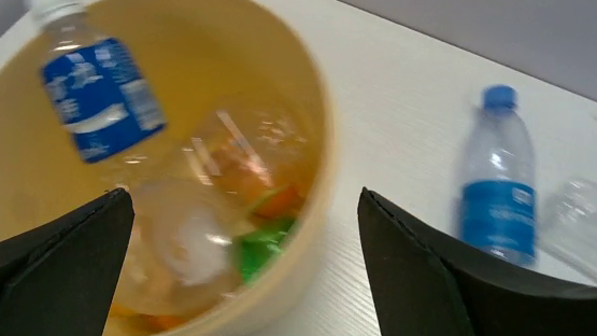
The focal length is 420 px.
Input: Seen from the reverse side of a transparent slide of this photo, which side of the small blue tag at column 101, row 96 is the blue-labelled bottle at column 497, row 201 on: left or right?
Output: left
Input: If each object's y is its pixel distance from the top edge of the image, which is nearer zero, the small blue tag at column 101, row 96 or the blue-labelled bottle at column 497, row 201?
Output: the small blue tag
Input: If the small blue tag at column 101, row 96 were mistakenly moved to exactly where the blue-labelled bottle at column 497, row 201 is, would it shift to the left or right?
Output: right
